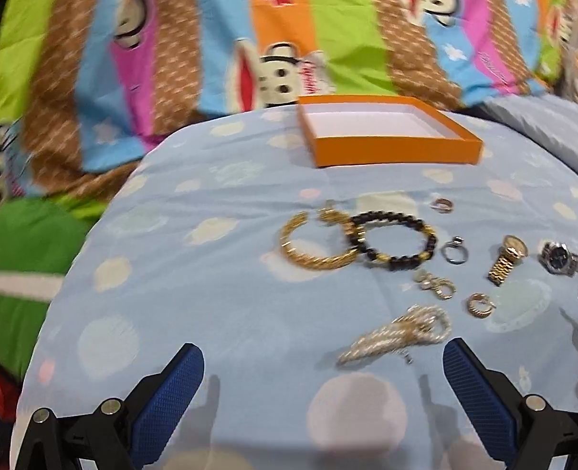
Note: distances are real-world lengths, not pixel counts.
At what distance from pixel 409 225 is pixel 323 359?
0.423 feet

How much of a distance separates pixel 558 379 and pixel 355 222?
7.15 inches

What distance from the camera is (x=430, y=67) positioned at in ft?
1.757

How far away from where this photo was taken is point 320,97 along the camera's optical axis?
43.9cm

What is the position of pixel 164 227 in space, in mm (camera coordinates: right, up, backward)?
(-109, 8, -241)

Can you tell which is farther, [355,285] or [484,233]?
[484,233]

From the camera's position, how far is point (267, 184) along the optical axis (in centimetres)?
27.9

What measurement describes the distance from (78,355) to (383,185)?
28.7 cm

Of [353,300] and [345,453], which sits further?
[353,300]

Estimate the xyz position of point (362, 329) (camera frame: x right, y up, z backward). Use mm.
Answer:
(40, -52, -152)

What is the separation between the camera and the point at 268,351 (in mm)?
147

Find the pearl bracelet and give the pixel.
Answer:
(397, 333)

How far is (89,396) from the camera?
12.4cm

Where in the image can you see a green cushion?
(20, 281)

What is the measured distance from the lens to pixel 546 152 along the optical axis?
1.159 feet

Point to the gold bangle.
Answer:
(316, 242)

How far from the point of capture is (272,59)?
49.9 centimetres

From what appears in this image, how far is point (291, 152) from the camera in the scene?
13.10 inches

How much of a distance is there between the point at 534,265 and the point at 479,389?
16.9 centimetres

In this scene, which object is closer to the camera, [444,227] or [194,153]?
[444,227]
